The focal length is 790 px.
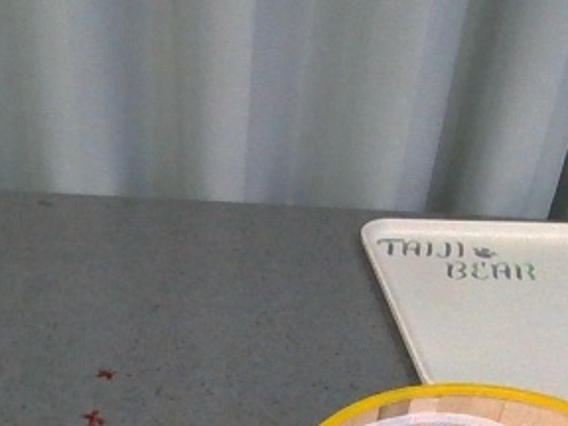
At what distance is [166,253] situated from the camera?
0.682 metres

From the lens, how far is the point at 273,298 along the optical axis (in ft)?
2.028

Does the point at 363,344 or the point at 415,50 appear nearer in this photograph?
the point at 363,344

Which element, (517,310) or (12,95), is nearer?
(517,310)

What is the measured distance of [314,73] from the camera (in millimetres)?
748

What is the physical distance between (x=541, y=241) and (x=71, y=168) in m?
0.450

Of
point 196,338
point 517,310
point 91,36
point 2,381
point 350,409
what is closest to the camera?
point 350,409

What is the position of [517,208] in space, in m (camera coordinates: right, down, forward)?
(0.224, -0.003, 0.789)

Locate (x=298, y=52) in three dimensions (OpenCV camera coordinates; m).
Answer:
(0.012, -0.142, 0.733)

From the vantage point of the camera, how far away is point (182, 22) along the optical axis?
717 mm

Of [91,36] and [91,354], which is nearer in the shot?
[91,354]

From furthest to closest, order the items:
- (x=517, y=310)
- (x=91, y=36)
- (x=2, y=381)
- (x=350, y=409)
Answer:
(x=91, y=36)
(x=517, y=310)
(x=2, y=381)
(x=350, y=409)

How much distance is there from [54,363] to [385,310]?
25.5cm

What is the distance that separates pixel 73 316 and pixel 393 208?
13.79 inches

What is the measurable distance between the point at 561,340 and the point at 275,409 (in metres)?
0.239

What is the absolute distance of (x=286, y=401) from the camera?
0.496m

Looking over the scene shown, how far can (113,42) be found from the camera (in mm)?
717

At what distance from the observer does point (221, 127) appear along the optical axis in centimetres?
74.0

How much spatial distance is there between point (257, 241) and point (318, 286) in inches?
3.89

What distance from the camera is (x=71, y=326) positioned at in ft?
1.827

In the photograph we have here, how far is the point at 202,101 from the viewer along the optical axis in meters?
0.734

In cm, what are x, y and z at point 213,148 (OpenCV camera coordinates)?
(-6.6, -5.8, 74.8)

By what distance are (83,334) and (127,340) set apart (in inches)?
1.28
